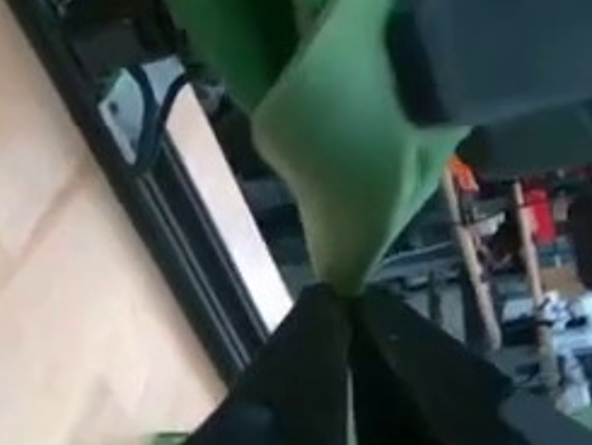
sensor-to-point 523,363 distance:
3803 mm
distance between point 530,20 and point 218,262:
555 mm
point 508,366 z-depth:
3801 mm
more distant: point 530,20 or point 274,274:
Point 274,274
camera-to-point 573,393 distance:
3882 mm
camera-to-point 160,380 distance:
551 mm
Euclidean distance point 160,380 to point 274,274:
262 mm
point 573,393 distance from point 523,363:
316 mm
